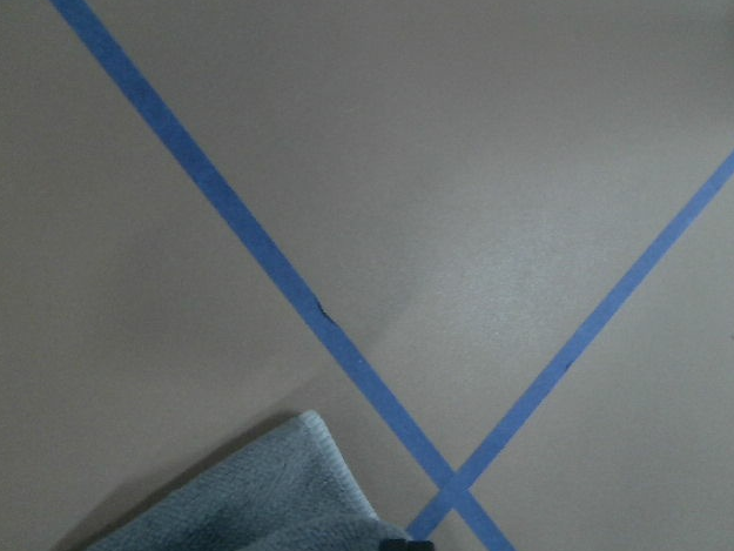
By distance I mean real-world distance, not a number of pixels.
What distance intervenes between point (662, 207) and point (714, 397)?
4.32 inches

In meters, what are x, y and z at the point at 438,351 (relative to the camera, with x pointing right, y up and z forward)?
(0.032, -0.034, 0.240)

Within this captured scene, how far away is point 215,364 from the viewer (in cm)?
20.6

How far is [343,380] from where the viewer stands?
0.223 meters

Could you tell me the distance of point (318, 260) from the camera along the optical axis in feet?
0.733

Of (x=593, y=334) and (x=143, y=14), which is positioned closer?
(x=143, y=14)

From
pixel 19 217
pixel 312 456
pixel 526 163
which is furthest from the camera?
pixel 526 163

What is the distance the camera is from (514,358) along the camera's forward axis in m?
0.254

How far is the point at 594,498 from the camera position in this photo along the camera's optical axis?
26.6 cm

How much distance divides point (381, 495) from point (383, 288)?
86 millimetres

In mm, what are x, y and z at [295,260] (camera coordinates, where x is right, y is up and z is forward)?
(-29, 6, 220)

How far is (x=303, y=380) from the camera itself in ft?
0.713

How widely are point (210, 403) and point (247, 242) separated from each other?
0.063 m

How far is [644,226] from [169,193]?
238 millimetres

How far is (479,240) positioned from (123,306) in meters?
0.153

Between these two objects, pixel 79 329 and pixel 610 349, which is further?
pixel 610 349

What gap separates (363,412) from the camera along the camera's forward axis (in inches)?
8.88

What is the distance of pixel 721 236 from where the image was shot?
0.313m

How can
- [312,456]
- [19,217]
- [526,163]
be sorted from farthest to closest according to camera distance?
[526,163]
[312,456]
[19,217]

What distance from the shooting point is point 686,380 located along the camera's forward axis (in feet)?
0.966

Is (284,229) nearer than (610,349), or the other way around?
(284,229)

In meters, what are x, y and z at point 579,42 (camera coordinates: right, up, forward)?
(0.111, 0.121, 0.285)

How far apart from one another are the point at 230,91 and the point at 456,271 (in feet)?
0.400
